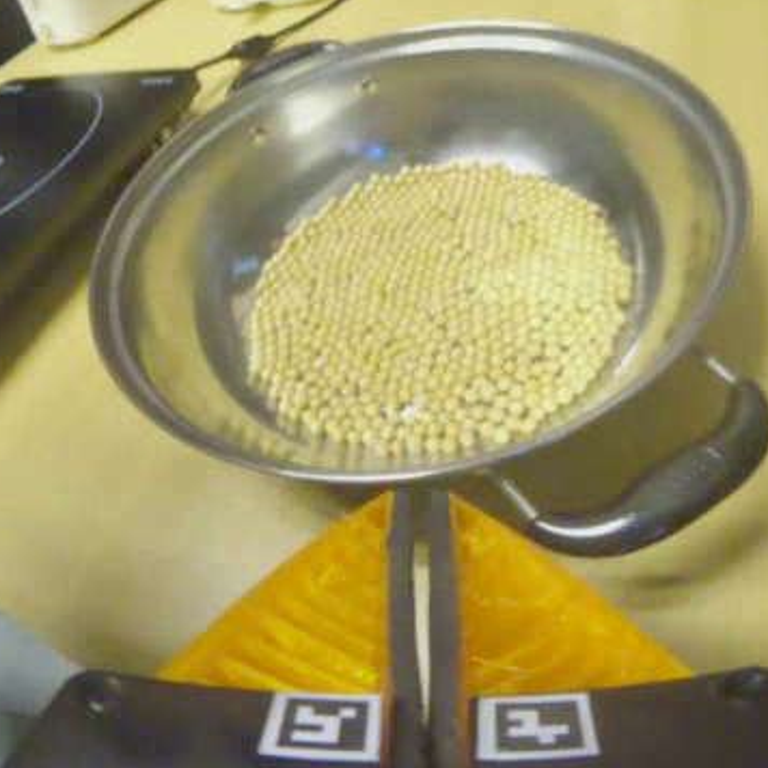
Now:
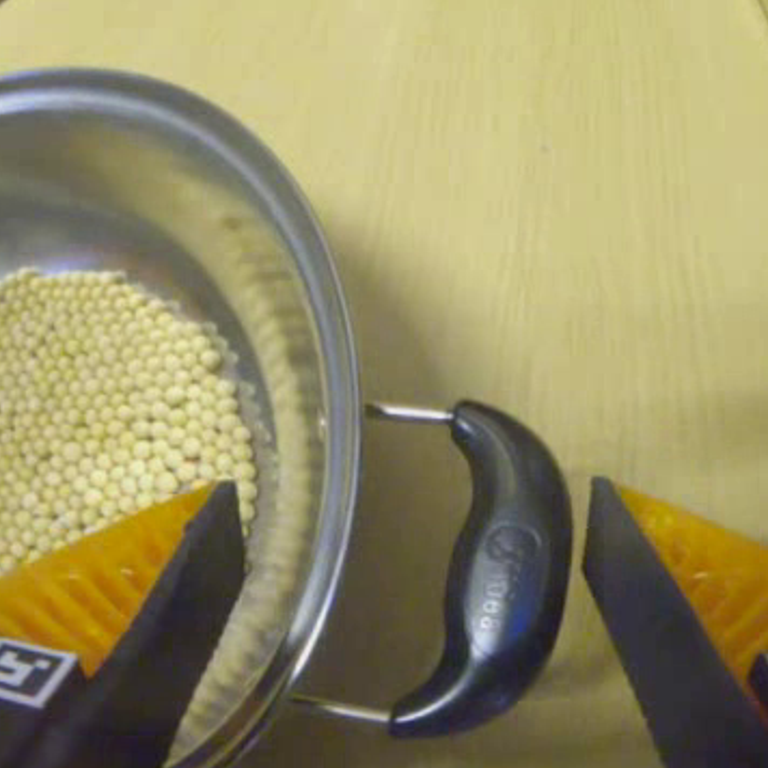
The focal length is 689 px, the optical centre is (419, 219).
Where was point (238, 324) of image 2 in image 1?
[633, 176]
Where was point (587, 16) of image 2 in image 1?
out of view
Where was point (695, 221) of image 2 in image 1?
out of view
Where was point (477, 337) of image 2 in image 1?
[767, 205]
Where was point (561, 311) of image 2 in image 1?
out of view
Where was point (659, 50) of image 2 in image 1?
out of view
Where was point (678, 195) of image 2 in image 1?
out of view
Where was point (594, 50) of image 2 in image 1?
out of view
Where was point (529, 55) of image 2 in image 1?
out of view
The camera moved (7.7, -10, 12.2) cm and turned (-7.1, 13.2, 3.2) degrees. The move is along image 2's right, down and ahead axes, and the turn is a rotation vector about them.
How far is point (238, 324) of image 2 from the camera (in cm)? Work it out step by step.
Same point in image 1: (633, 176)
Lens distortion: too large to triangulate
Estimated depth ≈ 19.4 cm
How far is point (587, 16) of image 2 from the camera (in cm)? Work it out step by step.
Same point in image 1: out of view, so can't triangulate
Estimated depth ≈ 33.8 cm
